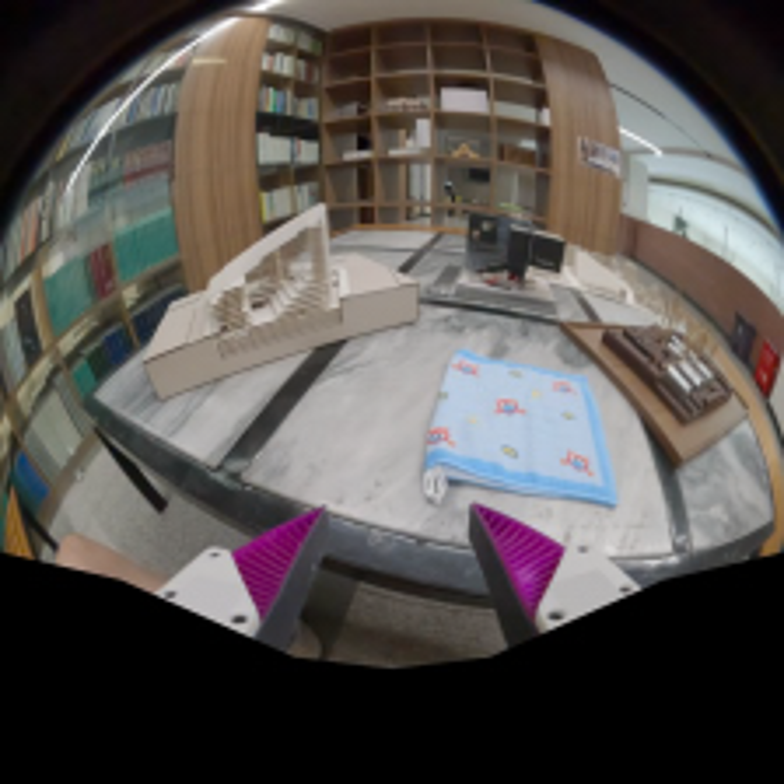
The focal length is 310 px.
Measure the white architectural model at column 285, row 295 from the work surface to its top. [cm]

about 22.0 cm

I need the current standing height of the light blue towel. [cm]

about 1.8 cm

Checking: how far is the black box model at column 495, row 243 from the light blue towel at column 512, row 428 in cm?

about 72.1 cm

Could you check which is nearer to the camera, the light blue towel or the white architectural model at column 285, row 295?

the light blue towel

